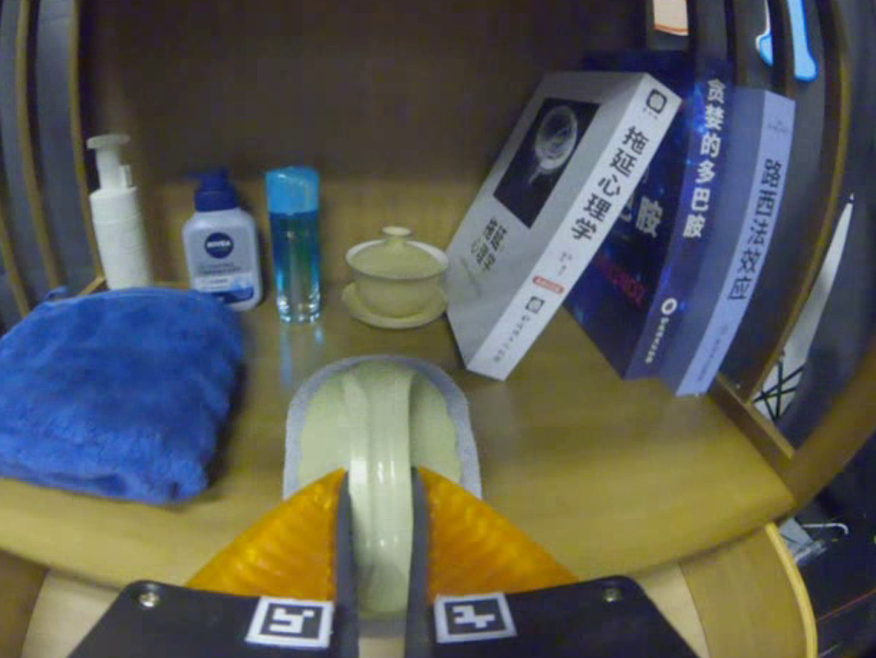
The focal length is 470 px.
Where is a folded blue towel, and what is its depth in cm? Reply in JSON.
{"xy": [92, 387], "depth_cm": 21.0}
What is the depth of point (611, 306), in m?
0.344
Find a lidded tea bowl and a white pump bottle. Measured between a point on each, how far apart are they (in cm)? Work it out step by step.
Lidded tea bowl: pixel (397, 273), depth: about 35.3 cm
White pump bottle: pixel (119, 213), depth: about 35.2 cm
Offset across the image: about 24.3 cm
Depth offset = 35.3 - 35.2 = 0.1 cm
Straight-line distance = sqrt(offset across the image^2 + depth offset^2) = sqrt(24.3^2 + 0.1^2) = 24.3 cm
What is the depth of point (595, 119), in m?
0.266
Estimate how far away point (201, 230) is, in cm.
36.4
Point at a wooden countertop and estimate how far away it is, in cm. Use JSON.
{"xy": [602, 450], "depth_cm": 25.6}
